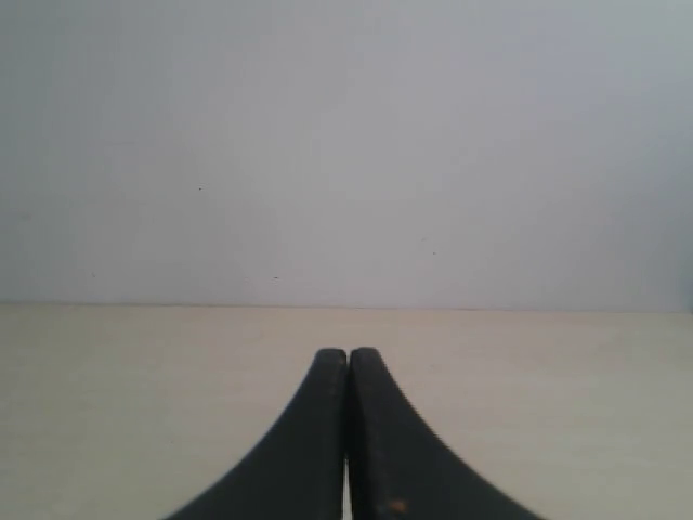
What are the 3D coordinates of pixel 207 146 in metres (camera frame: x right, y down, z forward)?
(-0.162, -0.109, 0.631)

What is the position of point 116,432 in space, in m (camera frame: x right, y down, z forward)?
(-0.197, 0.168, 0.465)

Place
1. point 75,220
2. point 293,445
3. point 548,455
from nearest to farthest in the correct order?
point 293,445
point 548,455
point 75,220

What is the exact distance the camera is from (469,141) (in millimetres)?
619

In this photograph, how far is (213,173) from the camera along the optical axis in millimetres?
645

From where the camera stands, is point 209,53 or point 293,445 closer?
point 293,445

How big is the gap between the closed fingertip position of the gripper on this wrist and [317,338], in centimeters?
51.7

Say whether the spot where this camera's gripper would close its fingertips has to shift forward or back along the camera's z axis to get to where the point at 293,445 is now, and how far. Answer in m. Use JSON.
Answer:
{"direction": "back", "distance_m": 0.042}

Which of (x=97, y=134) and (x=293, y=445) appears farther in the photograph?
(x=97, y=134)

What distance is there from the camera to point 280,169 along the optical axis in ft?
2.10

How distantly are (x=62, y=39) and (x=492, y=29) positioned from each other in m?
0.46

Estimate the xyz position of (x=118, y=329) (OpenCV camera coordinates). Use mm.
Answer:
(-272, 109, 645)

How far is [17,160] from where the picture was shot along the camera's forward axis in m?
0.64

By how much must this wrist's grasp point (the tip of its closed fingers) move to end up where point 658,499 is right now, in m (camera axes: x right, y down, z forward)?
(0.237, 0.165, 0.284)

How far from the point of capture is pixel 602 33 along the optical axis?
570 millimetres

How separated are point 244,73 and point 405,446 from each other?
0.57m

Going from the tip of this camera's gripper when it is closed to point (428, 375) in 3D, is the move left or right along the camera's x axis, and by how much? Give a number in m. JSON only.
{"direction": "right", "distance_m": 0.088}

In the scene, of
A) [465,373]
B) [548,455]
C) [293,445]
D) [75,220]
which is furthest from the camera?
[75,220]

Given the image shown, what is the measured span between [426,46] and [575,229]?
28.7 centimetres

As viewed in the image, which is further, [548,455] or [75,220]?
[75,220]

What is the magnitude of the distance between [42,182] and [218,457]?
0.42 metres

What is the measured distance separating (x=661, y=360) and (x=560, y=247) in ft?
0.54

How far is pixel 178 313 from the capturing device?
2.255ft

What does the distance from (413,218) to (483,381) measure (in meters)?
0.21

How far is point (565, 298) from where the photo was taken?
69.6cm

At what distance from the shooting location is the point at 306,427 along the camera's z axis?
8.4cm

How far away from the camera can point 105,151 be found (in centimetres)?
63.6
